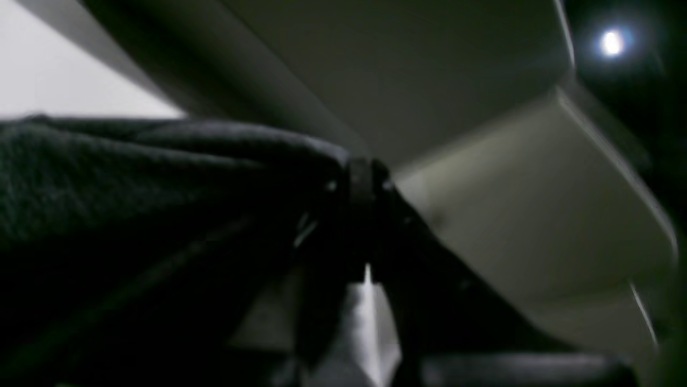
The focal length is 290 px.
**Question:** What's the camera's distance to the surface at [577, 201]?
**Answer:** 50.3 cm

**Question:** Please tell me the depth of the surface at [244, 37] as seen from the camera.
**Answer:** 40.1 cm

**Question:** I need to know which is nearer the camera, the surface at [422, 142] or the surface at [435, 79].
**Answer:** the surface at [435, 79]

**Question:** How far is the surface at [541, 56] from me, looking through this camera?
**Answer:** 39.7 cm

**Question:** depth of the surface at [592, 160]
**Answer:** 50.0 cm

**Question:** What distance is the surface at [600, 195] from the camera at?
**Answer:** 48.0 cm

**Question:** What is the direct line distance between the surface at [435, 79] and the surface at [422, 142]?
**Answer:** 12.5 cm

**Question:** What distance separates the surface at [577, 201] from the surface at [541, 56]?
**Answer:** 26.4 cm

